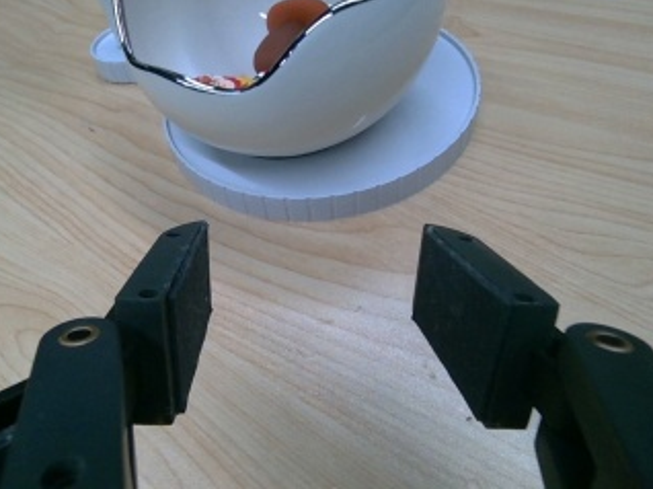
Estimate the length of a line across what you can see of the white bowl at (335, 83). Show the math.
Physical size ~ 10.7 cm
Edges: (136, 76), (415, 76)
Size in the image = 415 - 136 = 279 px
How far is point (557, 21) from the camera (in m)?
0.267
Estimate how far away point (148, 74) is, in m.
0.166
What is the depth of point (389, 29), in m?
0.145
